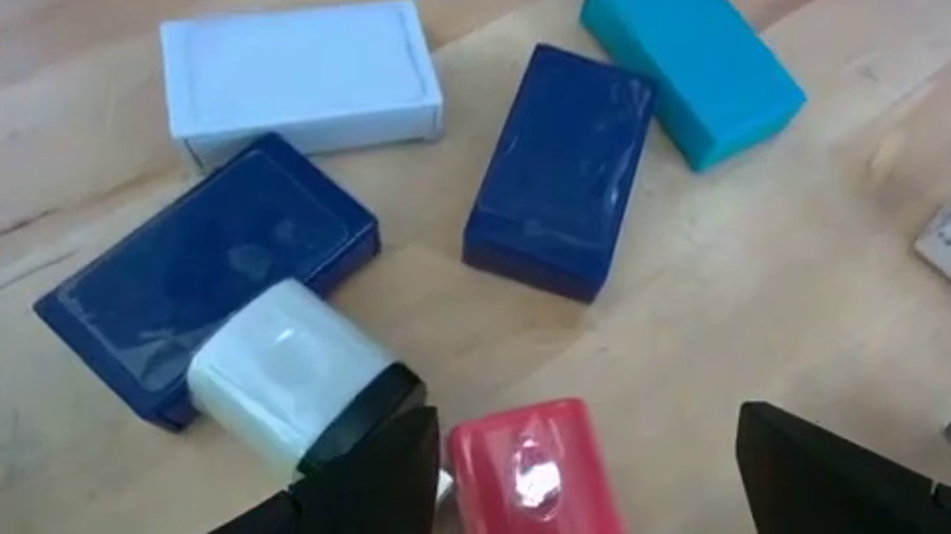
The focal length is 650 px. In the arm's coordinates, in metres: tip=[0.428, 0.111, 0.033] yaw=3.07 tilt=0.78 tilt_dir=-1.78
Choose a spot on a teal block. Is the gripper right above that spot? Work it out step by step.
Teal block: at (691, 68)
Spot straight below the gripper: (592, 458)
Error right in the picture ≈ 0.031 m
Error up in the picture ≈ 0.108 m
Picture right, in the arm's axes = (cos(yaw), sin(yaw)) = (cos(3.07), sin(3.07)) = (-0.997, 0.072)
Picture up, in the arm's axes = (-sin(yaw), cos(yaw)) = (-0.072, -0.997)
Move = error right * picture right + error up * picture up = 0.031 * (-0.997, 0.072) + 0.108 * (-0.072, -0.997) = (-0.039, -0.105) m
Target = tip + move = (0.428, 0.111) + (-0.039, -0.105) = (0.389, 0.006) m
Distance to move = sqrt((-0.039)^2 + (-0.105)^2) = 0.112 m
Lined up (within 0.02 m)? 0.112 >= 0.02, so no
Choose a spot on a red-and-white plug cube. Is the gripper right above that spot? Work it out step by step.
Red-and-white plug cube: at (537, 499)
Spot straight below the gripper: (592, 458)
Error right in the picture ≈ -0.010 m
Error up in the picture ≈ -0.008 m
Picture right, in the arm's axes = (cos(yaw), sin(yaw)) = (cos(3.07), sin(3.07)) = (-0.997, 0.072)
Picture up, in the arm's axes = (-sin(yaw), cos(yaw)) = (-0.072, -0.997)
Move = error right * picture right + error up * picture up = -0.010 * (-0.997, 0.072) + (-0.008) * (-0.072, -0.997) = (0.011, 0.007) m
Target = tip + move = (0.428, 0.111) + (0.011, 0.007) = (0.439, 0.118) m
Distance to move = sqrt(0.011^2 + 0.007^2) = 0.013 m
Lined up (within 0.02 m)? 0.013 < 0.02, so yes
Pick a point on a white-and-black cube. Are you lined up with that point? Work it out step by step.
White-and-black cube: at (292, 382)
Spot straight below the gripper: (592, 458)
Error right in the picture ≈ -0.055 m
Error up in the picture ≈ 0.011 m
Picture right, in the arm's axes = (cos(yaw), sin(yaw)) = (cos(3.07), sin(3.07)) = (-0.997, 0.072)
Picture up, in the arm's axes = (-sin(yaw), cos(yaw)) = (-0.072, -0.997)
Move = error right * picture right + error up * picture up = -0.055 * (-0.997, 0.072) + 0.011 * (-0.072, -0.997) = (0.054, -0.015) m
Target = tip + move = (0.428, 0.111) + (0.054, -0.015) = (0.482, 0.096) m
Distance to move = sqrt(0.054^2 + (-0.015)^2) = 0.056 m
Lined up (within 0.02 m)? 0.056 >= 0.02, so no
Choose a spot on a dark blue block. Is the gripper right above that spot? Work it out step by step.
Dark blue block: at (209, 272)
Spot straight below the gripper: (592, 458)
Error right in the picture ≈ -0.078 m
Error up in the picture ≈ 0.037 m
Picture right, in the arm's axes = (cos(yaw), sin(yaw)) = (cos(3.07), sin(3.07)) = (-0.997, 0.072)
Picture up, in the arm's axes = (-sin(yaw), cos(yaw)) = (-0.072, -0.997)
Move = error right * picture right + error up * picture up = -0.078 * (-0.997, 0.072) + 0.037 * (-0.072, -0.997) = (0.075, -0.043) m
Target = tip + move = (0.428, 0.111) + (0.075, -0.043) = (0.503, 0.068) m
Distance to move = sqrt(0.075^2 + (-0.043)^2) = 0.086 m
Lined up (within 0.02 m)? 0.086 >= 0.02, so no
